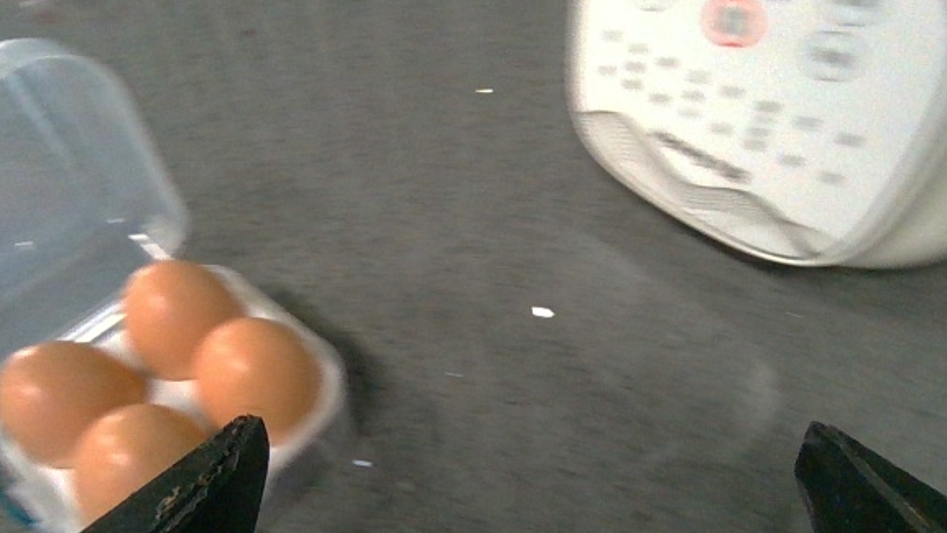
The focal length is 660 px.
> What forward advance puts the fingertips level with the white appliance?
About 6 inches.
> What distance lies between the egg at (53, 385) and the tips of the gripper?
About 7 inches.
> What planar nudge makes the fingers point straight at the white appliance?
Right by 4 inches / up by 1 inch.
